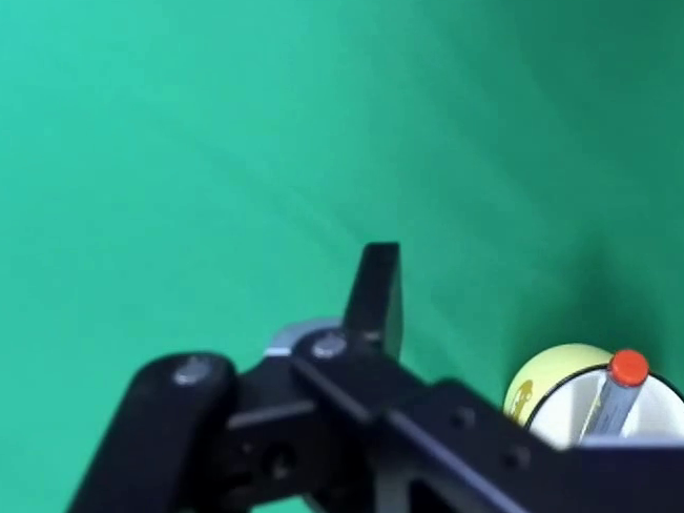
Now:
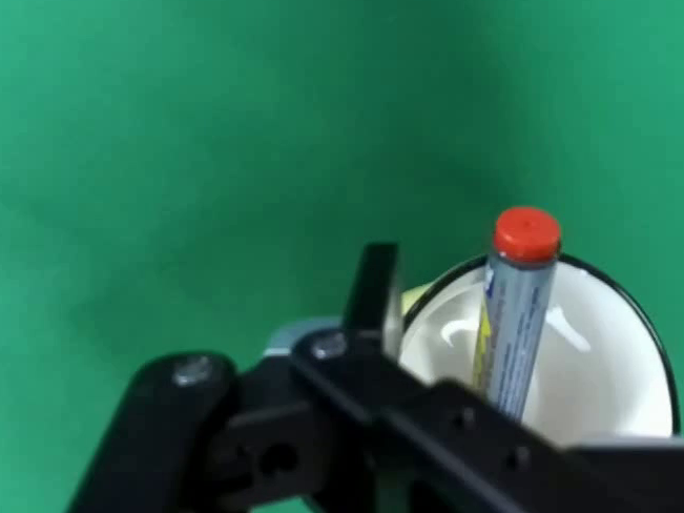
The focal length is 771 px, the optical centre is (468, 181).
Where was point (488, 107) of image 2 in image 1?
[655, 231]
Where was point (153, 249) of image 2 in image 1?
[435, 281]
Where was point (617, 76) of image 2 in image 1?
out of view
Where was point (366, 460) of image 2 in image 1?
on the gripper
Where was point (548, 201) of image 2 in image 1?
[680, 301]
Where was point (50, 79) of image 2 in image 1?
[402, 175]
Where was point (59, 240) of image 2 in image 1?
hidden
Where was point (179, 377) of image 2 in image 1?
on the gripper
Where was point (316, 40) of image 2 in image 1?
[554, 170]
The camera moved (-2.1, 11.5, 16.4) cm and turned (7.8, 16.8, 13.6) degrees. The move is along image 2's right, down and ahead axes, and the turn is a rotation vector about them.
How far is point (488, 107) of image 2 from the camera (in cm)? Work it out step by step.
In image 1: (655, 231)
Lens distortion: small
Corrected for the turn = (655, 231) rotated by (-7.8, -16.8, -13.6) degrees = (447, 316)
Disparity in y = 316 - 107 = 209 px
Pixels from centre = 316 - 181 = 135 px
Depth = (focal length × move down - pixels from centre × move ahead) / disparity = (771 × 11.5 - 135 × 16.4) / 209 = (8866.5 - 2214) / 209 = 6652.5 / 209 = 31.8 cm
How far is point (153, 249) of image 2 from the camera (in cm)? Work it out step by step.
In image 1: (435, 281)
Lens distortion: small
Corrected for the turn = (435, 281) rotated by (-7.8, -16.8, -13.6) degrees = (237, 432)
Disparity in y = 432 - 249 = 183 px
Pixels from centre = 432 - 181 = 251 px
Depth = (focal length × move down - pixels from centre × move ahead) / disparity = (771 × 11.5 - 251 × 16.4) / 183 = (8866.5 - 4116.4) / 183 = 4750.1 / 183 = 26.0 cm
